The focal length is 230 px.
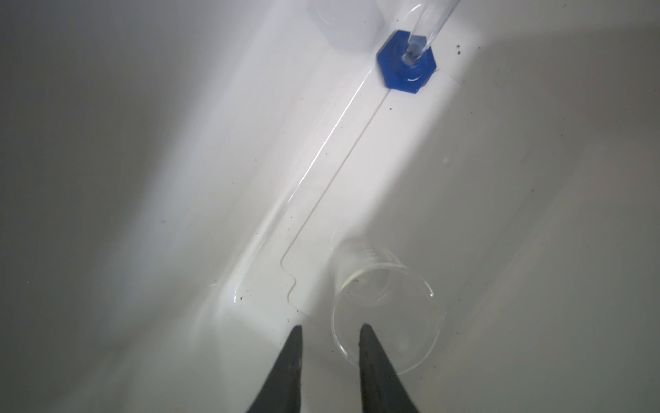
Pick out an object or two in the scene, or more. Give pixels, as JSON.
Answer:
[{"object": "small clear beaker", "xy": [386, 307]}]

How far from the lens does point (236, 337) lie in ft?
0.647

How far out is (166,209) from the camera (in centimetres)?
19.0

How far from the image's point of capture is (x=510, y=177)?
0.602 feet

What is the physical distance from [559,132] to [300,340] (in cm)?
23.5

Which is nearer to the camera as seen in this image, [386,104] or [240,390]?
[386,104]

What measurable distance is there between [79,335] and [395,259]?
28.2 cm

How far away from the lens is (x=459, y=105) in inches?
7.06

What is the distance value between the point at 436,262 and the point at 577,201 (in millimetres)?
121

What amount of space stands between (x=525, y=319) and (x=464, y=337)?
0.054 m

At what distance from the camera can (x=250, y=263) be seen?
0.625 feet

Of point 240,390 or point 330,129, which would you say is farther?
point 240,390

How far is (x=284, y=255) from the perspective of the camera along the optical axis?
19.1 cm

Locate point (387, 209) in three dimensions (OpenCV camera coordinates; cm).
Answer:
(4.6, 0.2, 18.7)

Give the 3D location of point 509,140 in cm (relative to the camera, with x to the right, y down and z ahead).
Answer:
(14.1, -4.8, 18.1)

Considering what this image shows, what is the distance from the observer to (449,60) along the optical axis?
0.176 metres

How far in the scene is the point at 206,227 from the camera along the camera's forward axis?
0.190m
